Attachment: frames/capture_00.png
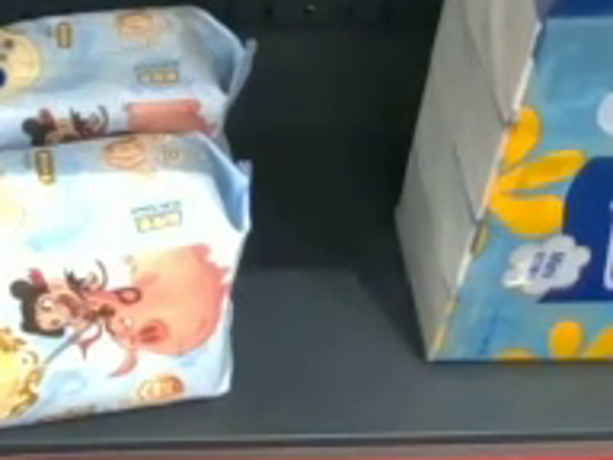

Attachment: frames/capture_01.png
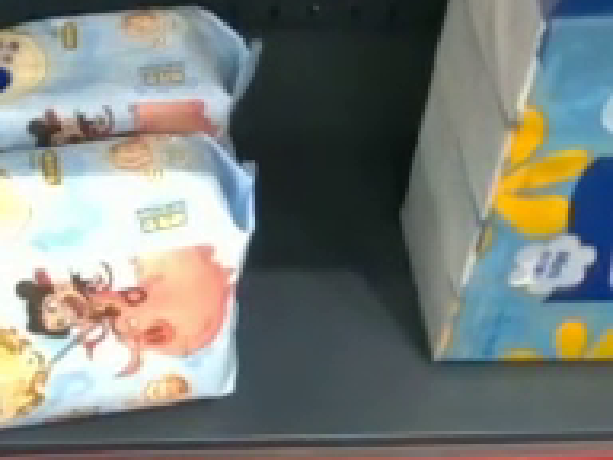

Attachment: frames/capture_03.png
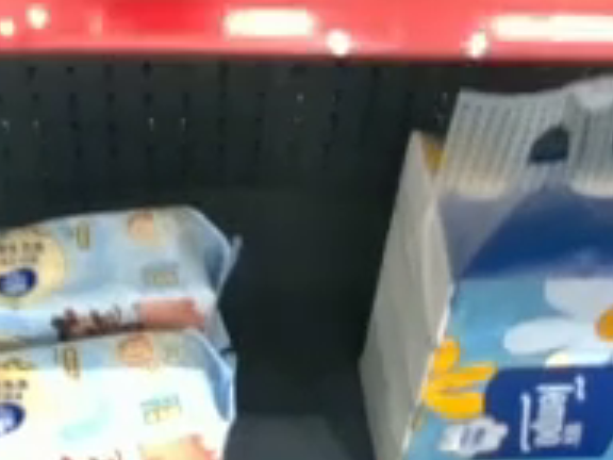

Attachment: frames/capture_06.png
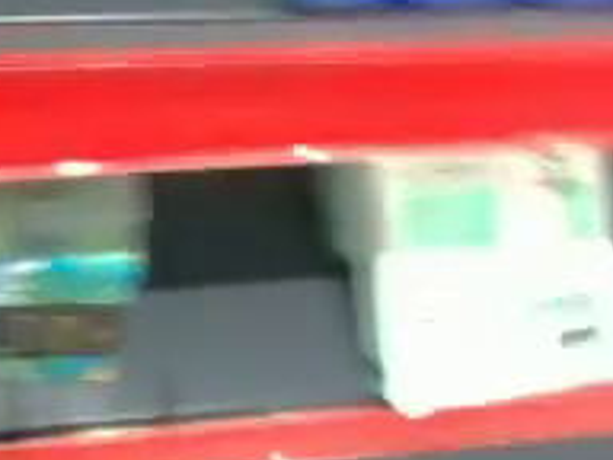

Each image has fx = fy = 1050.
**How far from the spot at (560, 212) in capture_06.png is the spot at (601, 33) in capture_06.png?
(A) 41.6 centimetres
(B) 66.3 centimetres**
A

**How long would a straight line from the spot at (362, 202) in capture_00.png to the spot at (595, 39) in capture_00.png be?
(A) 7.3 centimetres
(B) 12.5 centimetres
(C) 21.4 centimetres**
C

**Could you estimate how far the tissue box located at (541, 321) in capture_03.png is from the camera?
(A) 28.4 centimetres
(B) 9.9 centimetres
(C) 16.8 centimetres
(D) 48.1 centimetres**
D

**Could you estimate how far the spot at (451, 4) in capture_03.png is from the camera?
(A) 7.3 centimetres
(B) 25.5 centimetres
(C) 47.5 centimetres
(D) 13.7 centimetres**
B

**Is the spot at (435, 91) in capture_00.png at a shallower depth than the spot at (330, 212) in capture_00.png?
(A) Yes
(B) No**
A

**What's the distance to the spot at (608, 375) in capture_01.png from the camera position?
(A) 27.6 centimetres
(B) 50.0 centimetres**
B

